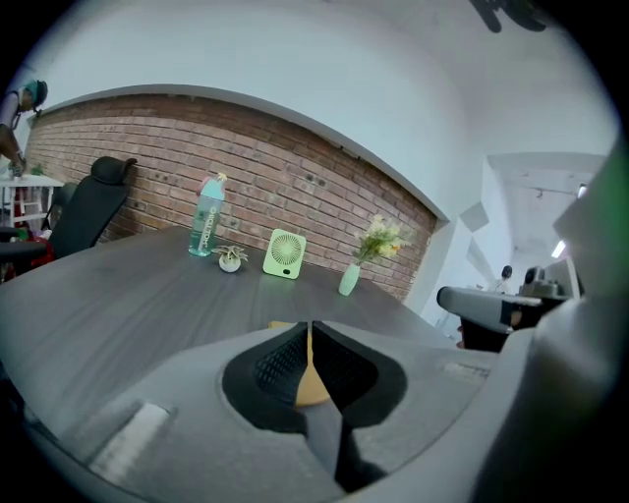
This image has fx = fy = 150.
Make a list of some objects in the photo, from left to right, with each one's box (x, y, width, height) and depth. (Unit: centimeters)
teal water bottle: [189, 173, 38, 83], 40.5 cm
small potted plant: [212, 246, 36, 26], 38.4 cm
green square fan: [263, 229, 44, 50], 54.1 cm
green vase: [338, 263, 22, 33], 56.0 cm
flower bouquet: [339, 214, 71, 82], 47.4 cm

